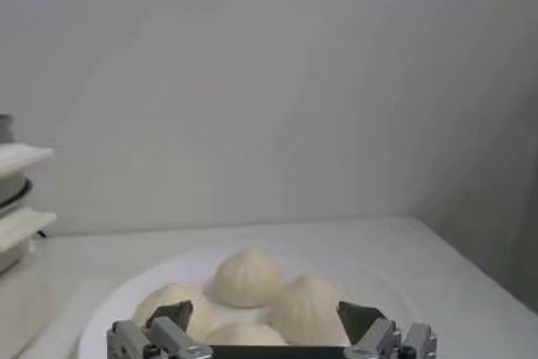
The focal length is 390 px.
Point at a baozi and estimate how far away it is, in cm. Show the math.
Location: (246, 277)
Edges: (230, 306), (266, 255)
Size in the image = sqrt((266 - 230)^2 + (306 - 255)^2) = 62 px
Real size ≈ 6.9 cm
Depth = focal length * real size / size in the image = 390 * 6.9 / 62 = 43.4 cm
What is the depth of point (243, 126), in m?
0.560
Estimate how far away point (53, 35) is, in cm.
53.0
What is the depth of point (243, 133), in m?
0.563
